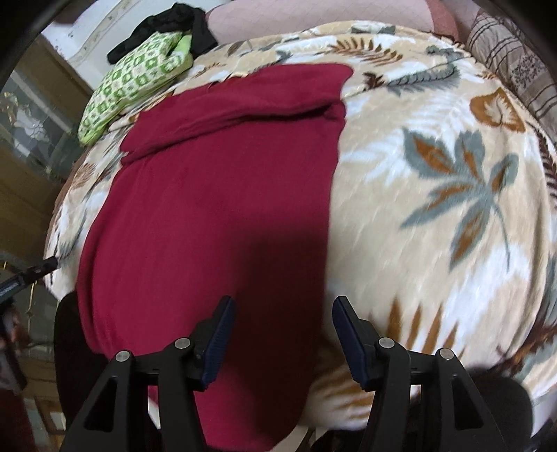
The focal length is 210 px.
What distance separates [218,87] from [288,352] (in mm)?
412

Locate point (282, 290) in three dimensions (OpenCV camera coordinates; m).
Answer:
(0.001, 0.029, 0.143)

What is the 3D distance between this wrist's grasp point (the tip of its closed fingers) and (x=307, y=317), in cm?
1.9

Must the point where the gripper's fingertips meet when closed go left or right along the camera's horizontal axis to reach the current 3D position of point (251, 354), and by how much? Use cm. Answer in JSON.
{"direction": "left", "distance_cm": 2.1}

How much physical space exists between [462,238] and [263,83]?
0.300 metres

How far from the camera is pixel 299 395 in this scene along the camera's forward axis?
4.59 inches

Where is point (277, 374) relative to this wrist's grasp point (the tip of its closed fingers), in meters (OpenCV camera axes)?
(-0.003, 0.048, -0.005)

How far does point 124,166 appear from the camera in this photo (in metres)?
0.277

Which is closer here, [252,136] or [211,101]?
[252,136]

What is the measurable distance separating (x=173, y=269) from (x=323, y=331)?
0.137 metres

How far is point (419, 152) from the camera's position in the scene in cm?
15.2

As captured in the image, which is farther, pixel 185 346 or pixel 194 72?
pixel 194 72

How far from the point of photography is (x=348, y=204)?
0.155 metres

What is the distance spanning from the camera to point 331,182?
0.535 ft

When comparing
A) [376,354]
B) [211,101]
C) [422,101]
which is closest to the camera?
[376,354]

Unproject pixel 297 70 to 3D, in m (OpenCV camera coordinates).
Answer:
(0.026, -0.260, 0.238)

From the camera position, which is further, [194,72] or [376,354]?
[194,72]

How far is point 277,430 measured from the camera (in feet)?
0.363

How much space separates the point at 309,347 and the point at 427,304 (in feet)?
0.272

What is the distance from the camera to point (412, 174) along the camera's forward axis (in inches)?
5.79

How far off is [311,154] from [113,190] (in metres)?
0.294

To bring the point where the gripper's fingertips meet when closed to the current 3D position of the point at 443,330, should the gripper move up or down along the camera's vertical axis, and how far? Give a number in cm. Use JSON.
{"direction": "down", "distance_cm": 1.9}

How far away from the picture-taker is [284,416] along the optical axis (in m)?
0.113

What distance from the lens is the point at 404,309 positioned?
0.385 ft

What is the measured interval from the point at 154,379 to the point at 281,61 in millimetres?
473

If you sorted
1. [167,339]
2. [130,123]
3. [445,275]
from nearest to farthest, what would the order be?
[445,275] → [167,339] → [130,123]

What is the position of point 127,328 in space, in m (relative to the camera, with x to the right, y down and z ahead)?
(-0.162, 0.086, 0.173)
